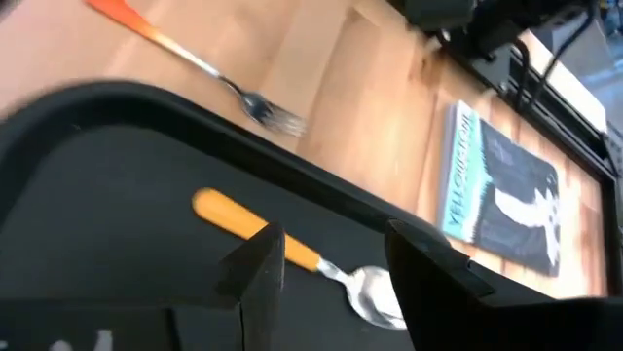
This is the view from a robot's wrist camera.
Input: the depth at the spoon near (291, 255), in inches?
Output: Estimated at 8.7 in.
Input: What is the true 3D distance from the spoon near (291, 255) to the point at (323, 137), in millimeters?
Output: Looks like 104 mm.
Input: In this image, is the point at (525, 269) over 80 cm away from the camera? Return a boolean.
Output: false
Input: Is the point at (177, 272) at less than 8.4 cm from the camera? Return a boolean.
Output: false
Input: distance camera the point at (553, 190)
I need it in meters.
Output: 0.429 m from the camera.
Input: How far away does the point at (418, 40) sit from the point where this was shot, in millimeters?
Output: Close to 365 mm.
